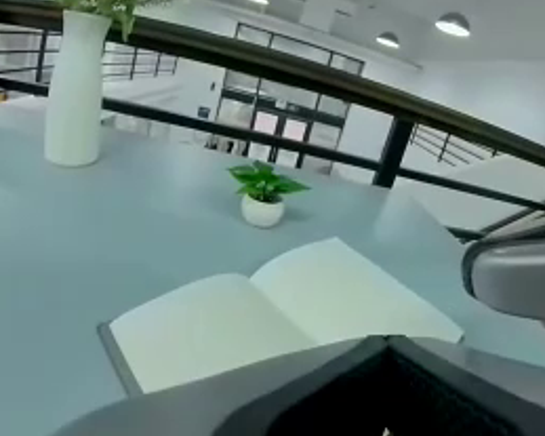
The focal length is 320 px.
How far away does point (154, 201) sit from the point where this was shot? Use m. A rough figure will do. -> Point (154, 201) is at a depth of 0.49 m.
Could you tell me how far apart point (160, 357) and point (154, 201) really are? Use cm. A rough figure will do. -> The real-world distance between point (160, 357) and point (154, 201) is approximately 28 cm.
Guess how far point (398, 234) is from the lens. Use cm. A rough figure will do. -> Looking through the camera, point (398, 234) is about 56 cm away.
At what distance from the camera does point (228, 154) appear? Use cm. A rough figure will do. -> From the viewpoint of this photo, point (228, 154) is 77 cm away.
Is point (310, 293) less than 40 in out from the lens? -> Yes
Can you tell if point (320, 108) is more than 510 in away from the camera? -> No
